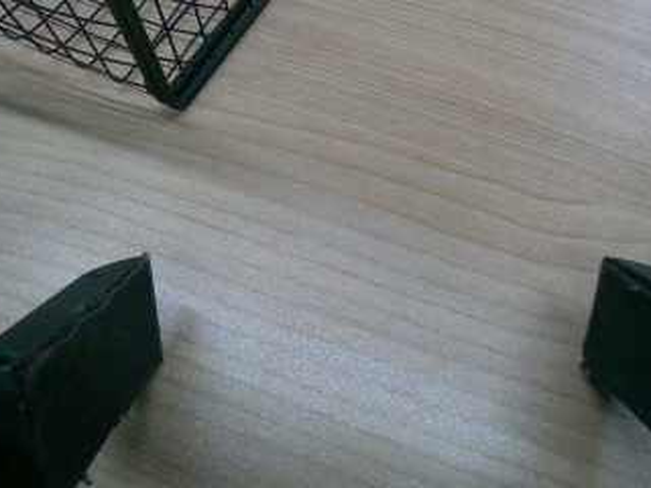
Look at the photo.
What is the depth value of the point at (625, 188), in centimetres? Somewhere near 11.4 cm.
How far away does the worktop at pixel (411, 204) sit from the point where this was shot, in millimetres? 112 mm from the camera.
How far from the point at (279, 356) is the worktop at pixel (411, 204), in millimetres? Straight line: 50 mm.
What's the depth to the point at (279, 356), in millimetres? It's roughly 96 mm from the lens.
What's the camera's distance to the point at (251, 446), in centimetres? Close to 8.8 cm.
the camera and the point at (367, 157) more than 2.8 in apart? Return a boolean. true
